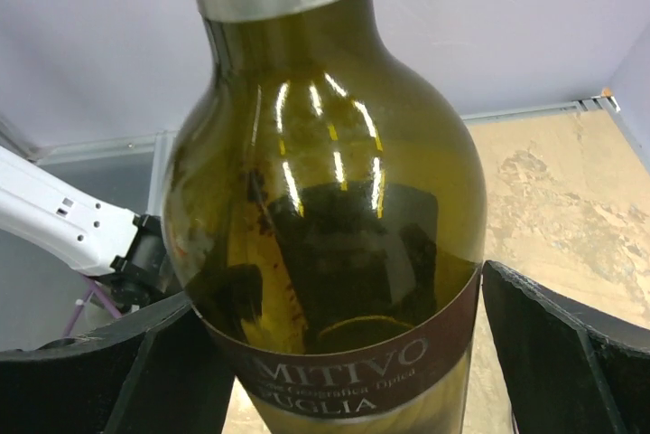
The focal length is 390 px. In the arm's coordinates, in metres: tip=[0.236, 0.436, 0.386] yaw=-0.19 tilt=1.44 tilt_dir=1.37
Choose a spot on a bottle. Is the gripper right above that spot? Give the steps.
Bottle: pixel (325, 216)
Where the gripper would land: (366, 291)
Error right in the picture ≈ -0.009 m
Error up in the picture ≈ -0.023 m (measured parallel to the ground, though from here the point appears above the landing spot)
Picture right, in the arm's axes = (cos(yaw), sin(yaw)) = (cos(-0.19), sin(-0.19)) = (0.982, -0.189)
Picture up, in the arm's axes = (-sin(yaw), cos(yaw)) = (0.189, 0.982)
Move = error right × picture right + error up × picture up = -0.009 × (0.982, -0.189) + (-0.023) × (0.189, 0.982) = (-0.013, -0.021) m
New position = tip + move = (0.236, 0.436) + (-0.013, -0.021) = (0.223, 0.415) m
Length of the move = √((-0.013)² + (-0.021)²) = 0.025 m
Lined up (within 0.02 m)? 0.025 ≥ 0.02, so no
